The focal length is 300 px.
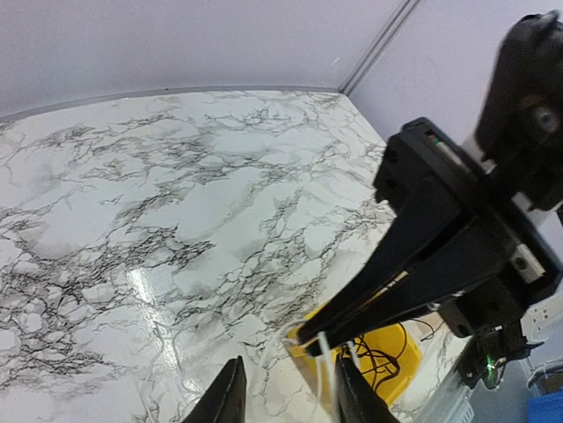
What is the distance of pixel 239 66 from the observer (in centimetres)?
58.0

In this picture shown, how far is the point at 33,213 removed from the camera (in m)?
0.289

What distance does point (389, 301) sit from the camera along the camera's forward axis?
4.01 inches

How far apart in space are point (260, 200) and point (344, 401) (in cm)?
40.2

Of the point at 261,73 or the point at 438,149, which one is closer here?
the point at 438,149

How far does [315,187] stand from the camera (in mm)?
534

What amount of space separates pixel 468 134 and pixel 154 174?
2.271ft

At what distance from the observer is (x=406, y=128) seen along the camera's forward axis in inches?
4.76

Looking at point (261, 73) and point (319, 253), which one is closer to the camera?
point (319, 253)

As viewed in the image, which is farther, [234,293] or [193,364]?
[234,293]

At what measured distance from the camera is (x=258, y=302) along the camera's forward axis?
1.222 feet

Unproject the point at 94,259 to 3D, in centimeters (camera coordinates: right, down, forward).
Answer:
(-23.2, 5.1, 30.5)

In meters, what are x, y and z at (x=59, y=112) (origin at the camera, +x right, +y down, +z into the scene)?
(-0.382, -0.176, 0.376)

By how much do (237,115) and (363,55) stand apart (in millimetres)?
458

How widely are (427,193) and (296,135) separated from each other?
52.0 centimetres

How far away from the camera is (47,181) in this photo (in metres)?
0.318

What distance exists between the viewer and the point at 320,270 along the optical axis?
1.449 feet

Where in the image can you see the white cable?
[322,346]
